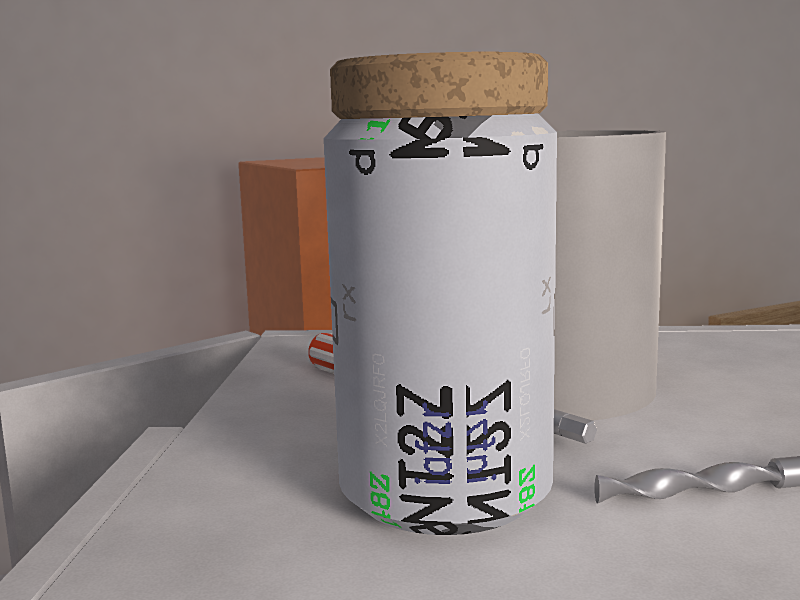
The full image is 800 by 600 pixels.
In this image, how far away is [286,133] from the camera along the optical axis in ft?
9.658

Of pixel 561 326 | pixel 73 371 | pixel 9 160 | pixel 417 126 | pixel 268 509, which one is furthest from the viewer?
pixel 9 160

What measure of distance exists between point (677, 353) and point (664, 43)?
10.137 ft

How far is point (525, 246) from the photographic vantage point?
21.8 centimetres

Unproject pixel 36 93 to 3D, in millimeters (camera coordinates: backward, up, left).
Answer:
(-2736, 657, 1156)

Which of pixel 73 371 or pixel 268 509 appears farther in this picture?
pixel 73 371

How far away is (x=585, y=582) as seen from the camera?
0.683 feet

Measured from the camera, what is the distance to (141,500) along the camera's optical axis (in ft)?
0.852

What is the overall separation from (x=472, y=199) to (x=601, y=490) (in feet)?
0.316

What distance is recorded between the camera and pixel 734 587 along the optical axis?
0.670ft

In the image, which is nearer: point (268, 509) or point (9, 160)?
point (268, 509)

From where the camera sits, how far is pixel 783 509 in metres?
0.243

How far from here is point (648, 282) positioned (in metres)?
0.317

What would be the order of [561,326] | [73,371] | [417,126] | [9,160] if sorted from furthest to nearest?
[9,160], [73,371], [561,326], [417,126]

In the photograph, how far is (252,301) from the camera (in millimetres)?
2463

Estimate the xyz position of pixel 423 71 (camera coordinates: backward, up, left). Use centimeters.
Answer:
(-20.4, 5.4, -0.6)

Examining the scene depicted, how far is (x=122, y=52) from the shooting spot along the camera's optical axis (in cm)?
277.1

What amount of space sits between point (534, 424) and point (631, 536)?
0.129 feet

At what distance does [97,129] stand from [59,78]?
0.626ft

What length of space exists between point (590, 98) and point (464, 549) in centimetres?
313.5

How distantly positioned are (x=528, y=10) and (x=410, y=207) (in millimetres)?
3051

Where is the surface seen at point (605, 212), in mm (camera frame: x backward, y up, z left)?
(-300, 31, -72)

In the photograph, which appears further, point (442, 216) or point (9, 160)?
point (9, 160)
